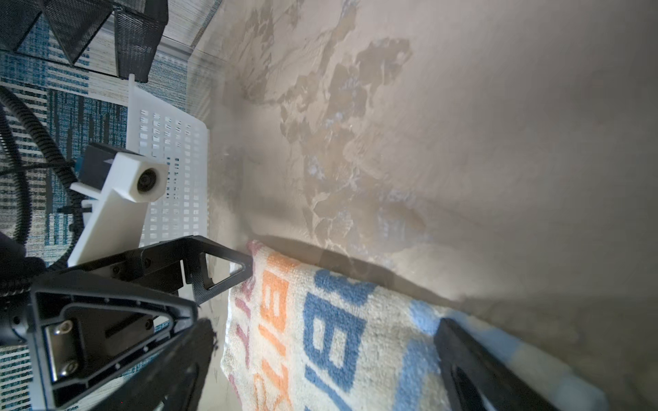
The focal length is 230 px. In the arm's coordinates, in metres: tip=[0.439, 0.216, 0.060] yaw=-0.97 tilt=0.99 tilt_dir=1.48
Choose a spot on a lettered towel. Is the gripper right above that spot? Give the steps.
Lettered towel: at (330, 344)
Going straight down, the gripper lands at: (379, 312)
Gap right in the image ≈ -0.035 m
Gap up in the image ≈ -0.026 m
Image right, in the arm's axes = (cos(yaw), sin(yaw)) = (cos(-0.97), sin(-0.97)) = (0.565, -0.825)
Image up, in the arm's axes = (-sin(yaw), cos(yaw)) = (0.825, 0.565)
Move = gap right · image right + gap up · image up = -0.035 · (0.565, -0.825) + (-0.026) · (0.825, 0.565) = (-0.041, 0.014) m
Goal = tip + move = (0.439, 0.216) + (-0.041, 0.014) = (0.398, 0.230) m
Length of the move = √((-0.041)² + 0.014²) = 0.043 m
Lined up (within 0.02 m)? 0.043 ≥ 0.02, so no
